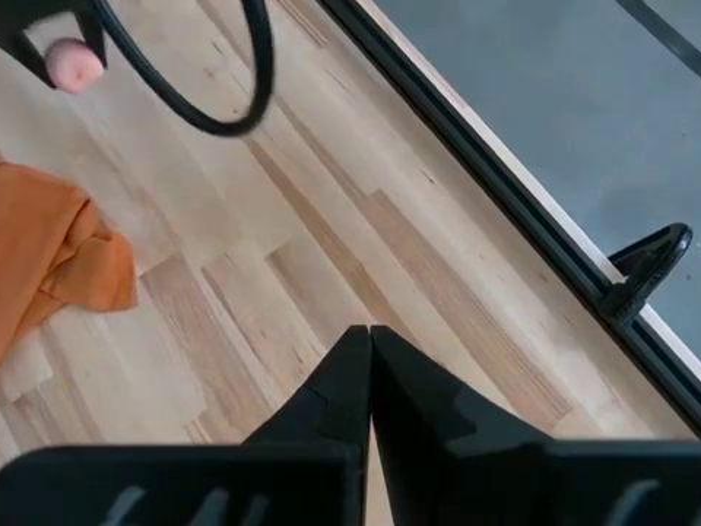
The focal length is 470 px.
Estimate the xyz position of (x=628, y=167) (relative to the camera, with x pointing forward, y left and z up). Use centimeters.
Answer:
(143.1, -82.1, 28.3)

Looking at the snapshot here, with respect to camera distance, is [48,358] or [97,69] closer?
[97,69]

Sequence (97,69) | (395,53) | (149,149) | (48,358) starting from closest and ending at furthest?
(97,69) < (48,358) < (149,149) < (395,53)

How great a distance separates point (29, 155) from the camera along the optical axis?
39.7 cm

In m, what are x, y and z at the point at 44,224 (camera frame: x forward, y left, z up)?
(0.363, 0.244, 0.031)

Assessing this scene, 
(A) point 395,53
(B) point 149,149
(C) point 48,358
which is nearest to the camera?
(C) point 48,358

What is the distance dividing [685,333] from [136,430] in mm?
1416

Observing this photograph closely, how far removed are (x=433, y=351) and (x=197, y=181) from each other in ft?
0.785

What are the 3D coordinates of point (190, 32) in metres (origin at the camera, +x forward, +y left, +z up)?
(0.443, 0.153, 0.220)

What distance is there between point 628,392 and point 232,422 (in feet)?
0.979

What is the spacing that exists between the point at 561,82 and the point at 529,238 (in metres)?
1.341

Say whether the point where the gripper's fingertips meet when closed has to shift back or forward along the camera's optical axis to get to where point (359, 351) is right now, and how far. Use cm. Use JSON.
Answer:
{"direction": "back", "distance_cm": 2.0}

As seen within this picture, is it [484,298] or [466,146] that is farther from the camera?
[466,146]

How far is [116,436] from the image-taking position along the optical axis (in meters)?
0.335

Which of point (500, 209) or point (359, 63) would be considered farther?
point (359, 63)

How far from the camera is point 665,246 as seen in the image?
358 mm

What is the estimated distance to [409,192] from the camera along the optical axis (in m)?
0.406

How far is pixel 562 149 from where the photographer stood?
1435 millimetres

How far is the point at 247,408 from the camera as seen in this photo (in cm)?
34.6

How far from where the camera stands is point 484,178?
40.6 centimetres

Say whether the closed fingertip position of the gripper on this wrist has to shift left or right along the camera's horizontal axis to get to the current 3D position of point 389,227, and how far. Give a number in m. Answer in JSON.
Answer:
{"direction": "right", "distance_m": 0.026}

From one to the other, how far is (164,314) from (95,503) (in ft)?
1.157

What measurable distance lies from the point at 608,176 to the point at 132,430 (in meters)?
1.466

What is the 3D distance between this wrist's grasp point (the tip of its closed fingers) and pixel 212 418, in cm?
27.4

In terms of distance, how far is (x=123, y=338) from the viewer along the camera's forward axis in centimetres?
35.6

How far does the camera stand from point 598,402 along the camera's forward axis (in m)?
0.363

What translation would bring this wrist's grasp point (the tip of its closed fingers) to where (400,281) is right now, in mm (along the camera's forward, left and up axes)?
(273, -34, 4)
